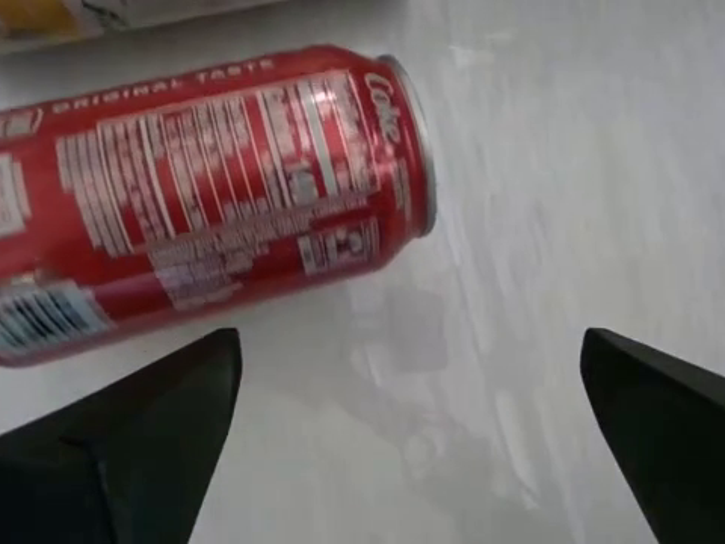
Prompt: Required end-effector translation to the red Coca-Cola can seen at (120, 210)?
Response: The move is 0.060 m to the left, 0.033 m up and 0.001 m back.

